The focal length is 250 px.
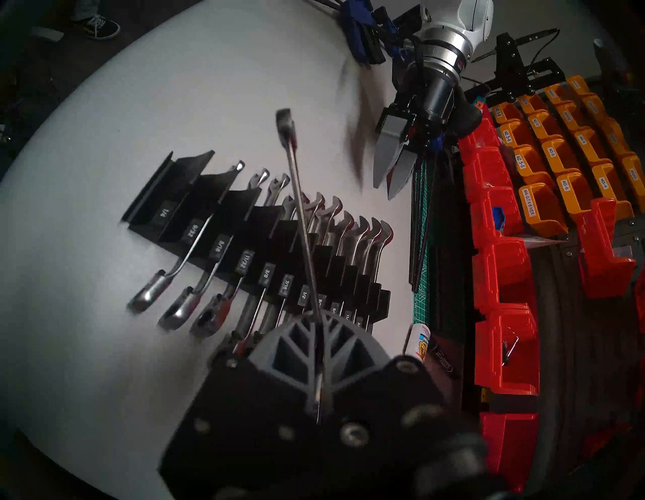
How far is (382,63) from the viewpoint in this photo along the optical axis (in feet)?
1.527

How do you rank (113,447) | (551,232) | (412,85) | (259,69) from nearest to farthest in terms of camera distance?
(113,447) < (259,69) < (412,85) < (551,232)

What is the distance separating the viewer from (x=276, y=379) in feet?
0.230

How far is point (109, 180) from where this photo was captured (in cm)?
12.8

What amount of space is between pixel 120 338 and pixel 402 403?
0.145 metres

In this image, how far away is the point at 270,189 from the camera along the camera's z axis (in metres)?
0.209

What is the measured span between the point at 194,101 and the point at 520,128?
69.8cm

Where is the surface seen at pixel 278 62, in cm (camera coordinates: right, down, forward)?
(-4.5, -21.1, 25.6)

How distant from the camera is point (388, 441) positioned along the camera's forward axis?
48 mm

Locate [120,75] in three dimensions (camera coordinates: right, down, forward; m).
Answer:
(-0.138, -0.120, 0.136)

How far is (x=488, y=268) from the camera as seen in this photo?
1.071 feet

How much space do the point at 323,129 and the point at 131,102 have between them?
0.666 feet

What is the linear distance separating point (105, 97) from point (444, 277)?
21.67 inches

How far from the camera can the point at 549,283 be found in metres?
0.401

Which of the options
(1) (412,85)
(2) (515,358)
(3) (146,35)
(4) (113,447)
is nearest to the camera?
(4) (113,447)

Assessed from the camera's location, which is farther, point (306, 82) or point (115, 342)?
point (306, 82)

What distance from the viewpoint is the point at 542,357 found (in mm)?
359

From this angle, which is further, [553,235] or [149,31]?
[553,235]

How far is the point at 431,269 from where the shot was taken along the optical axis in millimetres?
436

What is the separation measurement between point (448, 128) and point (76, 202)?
0.384 m

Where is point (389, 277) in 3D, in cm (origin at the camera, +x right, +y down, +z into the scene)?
(9.8, 4.1, 33.4)

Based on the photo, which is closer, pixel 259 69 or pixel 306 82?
pixel 259 69

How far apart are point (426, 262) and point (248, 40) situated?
1.382 feet
